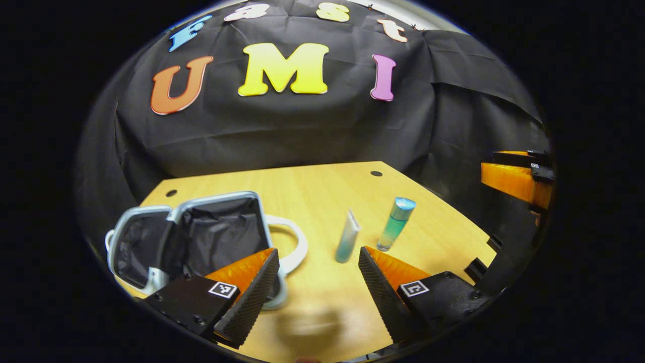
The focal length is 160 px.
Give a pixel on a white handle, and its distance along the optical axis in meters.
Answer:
[300,249], 0.258 meters

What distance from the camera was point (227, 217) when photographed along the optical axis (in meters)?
0.34

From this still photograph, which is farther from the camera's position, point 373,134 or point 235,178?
point 373,134

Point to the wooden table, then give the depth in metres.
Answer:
(322, 187), 0.522 metres

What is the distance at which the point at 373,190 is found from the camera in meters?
0.52

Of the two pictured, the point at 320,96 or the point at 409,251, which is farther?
the point at 320,96

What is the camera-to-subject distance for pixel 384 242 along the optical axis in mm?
278

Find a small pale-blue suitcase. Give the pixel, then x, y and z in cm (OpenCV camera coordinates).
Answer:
(211, 198), at (-25.6, 3.7, 31.5)

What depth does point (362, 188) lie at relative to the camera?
52.2cm

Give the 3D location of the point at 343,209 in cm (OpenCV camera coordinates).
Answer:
(5.9, 7.6, 41.8)

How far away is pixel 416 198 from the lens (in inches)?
18.89

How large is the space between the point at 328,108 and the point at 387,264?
25.47 inches

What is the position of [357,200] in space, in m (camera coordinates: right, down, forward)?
(0.106, 0.054, 0.458)

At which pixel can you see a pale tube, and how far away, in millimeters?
(347, 236), 233 millimeters

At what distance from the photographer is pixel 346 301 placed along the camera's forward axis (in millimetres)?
189

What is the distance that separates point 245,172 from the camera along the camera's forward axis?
0.60 metres

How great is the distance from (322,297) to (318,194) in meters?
0.33

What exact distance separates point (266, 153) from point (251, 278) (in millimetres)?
594

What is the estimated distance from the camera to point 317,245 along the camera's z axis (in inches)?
12.03

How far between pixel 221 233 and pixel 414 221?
479mm

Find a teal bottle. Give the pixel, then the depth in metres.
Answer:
(396, 223), 0.244 metres

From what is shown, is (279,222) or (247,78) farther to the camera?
(247,78)
